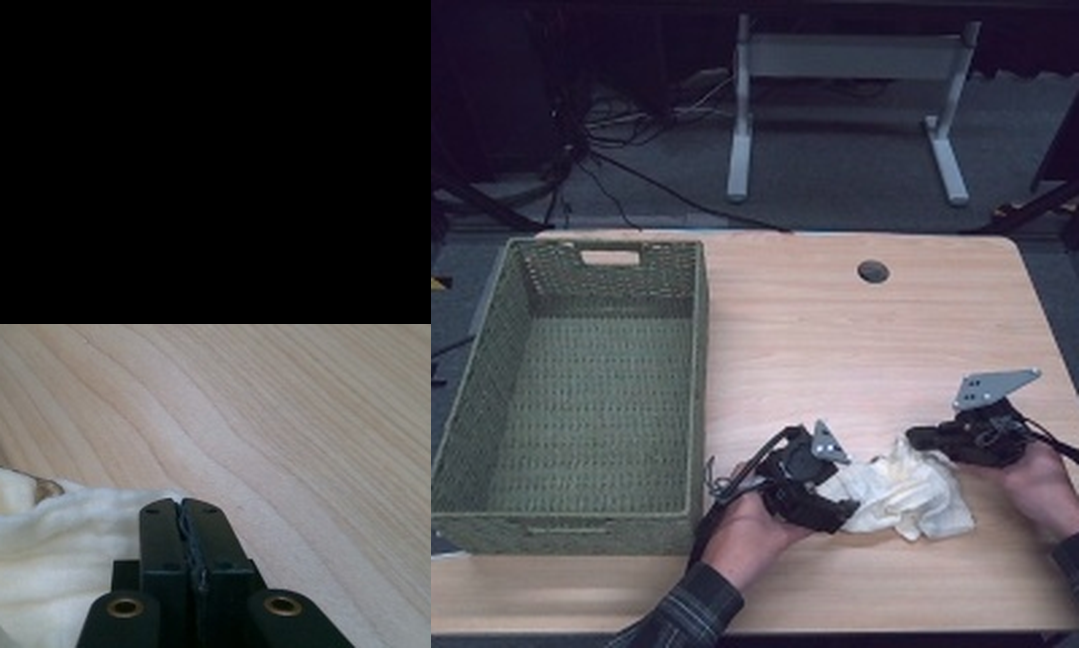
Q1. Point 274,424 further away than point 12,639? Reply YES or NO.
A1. YES

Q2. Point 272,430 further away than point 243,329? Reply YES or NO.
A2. NO

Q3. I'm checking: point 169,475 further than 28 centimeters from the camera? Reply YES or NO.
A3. NO

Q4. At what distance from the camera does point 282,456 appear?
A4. about 14.5 centimeters

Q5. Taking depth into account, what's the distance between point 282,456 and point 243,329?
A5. about 6.0 centimeters

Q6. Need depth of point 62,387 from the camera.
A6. about 15.6 centimeters

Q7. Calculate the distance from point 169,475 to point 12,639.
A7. about 6.9 centimeters

